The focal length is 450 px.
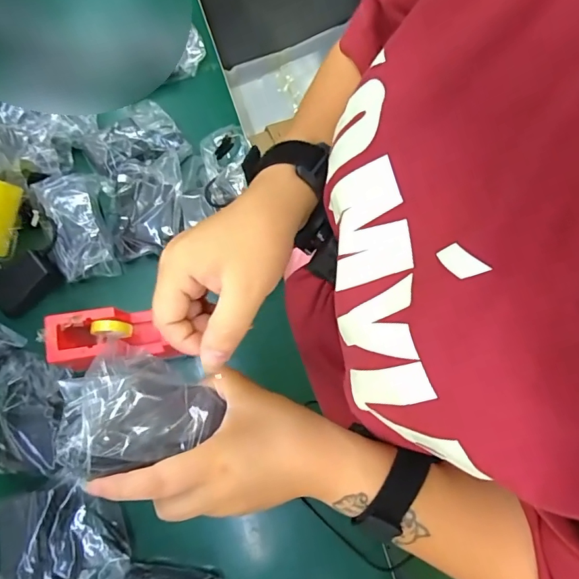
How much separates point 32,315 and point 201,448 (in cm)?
35.4

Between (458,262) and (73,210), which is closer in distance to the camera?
(458,262)

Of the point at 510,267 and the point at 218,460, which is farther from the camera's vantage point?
the point at 218,460

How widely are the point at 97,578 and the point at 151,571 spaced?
0.05m

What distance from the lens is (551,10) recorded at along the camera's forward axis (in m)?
0.16

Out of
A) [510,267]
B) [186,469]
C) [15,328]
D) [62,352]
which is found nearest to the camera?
[510,267]

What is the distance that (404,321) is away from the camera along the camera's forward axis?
20.3cm

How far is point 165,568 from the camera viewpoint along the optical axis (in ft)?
1.50

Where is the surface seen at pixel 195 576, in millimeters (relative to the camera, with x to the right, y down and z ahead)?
(-95, 293, 453)

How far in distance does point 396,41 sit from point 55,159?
0.45m

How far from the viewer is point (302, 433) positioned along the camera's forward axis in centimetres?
27.3

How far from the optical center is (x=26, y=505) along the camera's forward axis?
0.43 m

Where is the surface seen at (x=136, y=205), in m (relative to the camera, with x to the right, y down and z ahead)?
(-0.176, -0.096, 0.525)

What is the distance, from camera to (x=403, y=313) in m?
0.20

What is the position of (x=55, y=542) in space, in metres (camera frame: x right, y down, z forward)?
(-0.223, 0.242, 0.425)

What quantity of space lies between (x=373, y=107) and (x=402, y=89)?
0.02m

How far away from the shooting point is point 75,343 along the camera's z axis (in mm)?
450

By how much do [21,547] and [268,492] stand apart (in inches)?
11.90

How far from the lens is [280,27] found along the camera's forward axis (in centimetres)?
100.0

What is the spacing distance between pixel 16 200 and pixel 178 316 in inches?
14.63

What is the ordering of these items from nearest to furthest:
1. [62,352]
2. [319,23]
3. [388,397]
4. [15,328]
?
[388,397], [62,352], [15,328], [319,23]

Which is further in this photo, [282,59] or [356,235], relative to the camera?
[282,59]

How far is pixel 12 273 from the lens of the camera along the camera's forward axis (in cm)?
50.4
